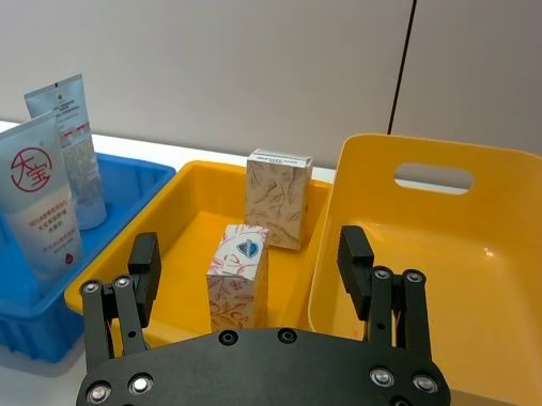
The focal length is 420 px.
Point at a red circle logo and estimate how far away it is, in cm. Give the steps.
Pixel: (31, 169)
Opposite edges: (31, 147), (31, 191)
Apparent span = 191 − 147 = 44 px
Actual span ≈ 3.5 cm
Depth = focal length × actual span / apparent span = 420 × 3.5 / 44 = 33.4 cm
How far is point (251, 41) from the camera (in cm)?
51.9
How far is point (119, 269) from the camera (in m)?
0.365
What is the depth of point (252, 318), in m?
0.286
